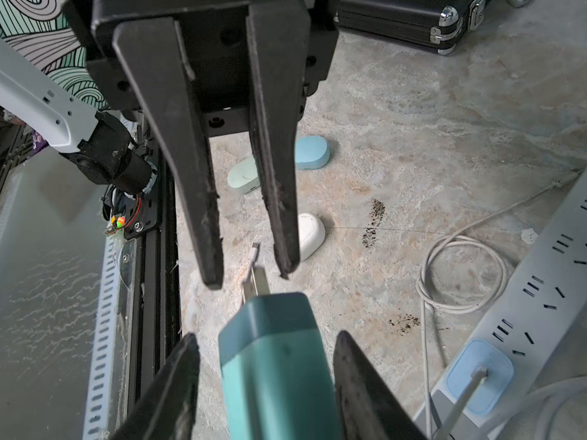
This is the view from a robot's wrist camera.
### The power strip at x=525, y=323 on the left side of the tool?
No.

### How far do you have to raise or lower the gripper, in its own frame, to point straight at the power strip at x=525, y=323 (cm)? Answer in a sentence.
For the arm to point straight at the power strip at x=525, y=323, its up/down shift in the gripper's frame is 11.5 cm down.

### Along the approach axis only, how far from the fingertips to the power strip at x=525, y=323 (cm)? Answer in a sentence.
To be level with the power strip at x=525, y=323, the gripper must still advance 10.3 cm.

